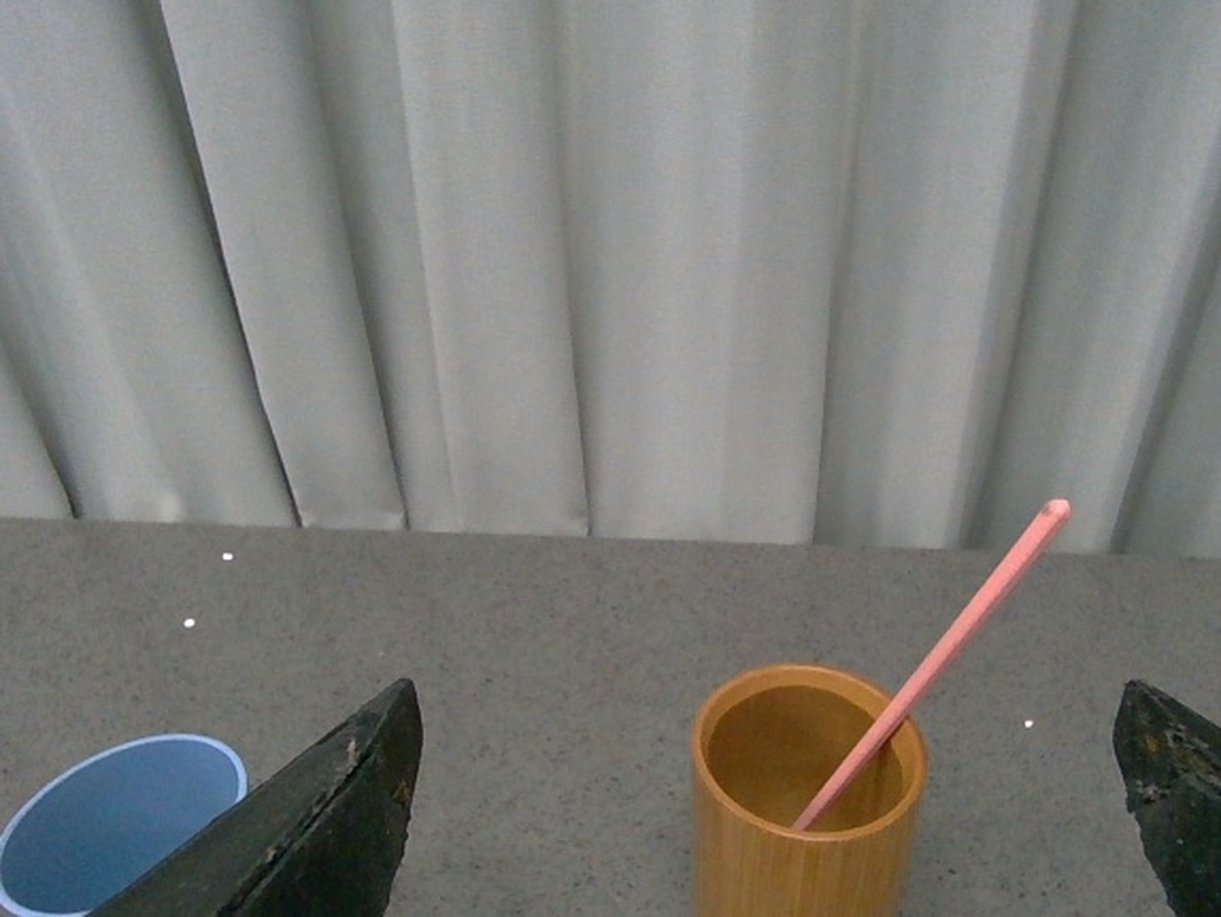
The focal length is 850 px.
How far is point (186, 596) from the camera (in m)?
0.578
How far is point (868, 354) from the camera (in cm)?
59.9
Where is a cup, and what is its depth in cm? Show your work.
Pixel: (796, 907)
Endpoints: (696, 838), (911, 838)
Size in pixels = 911 - 696 = 215 px
Actual size ≈ 7.3 cm
Distance from the camera = focal length * actual size / size in pixels = 850 * 7.3 / 215 = 28.9 cm
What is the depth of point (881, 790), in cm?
31.3
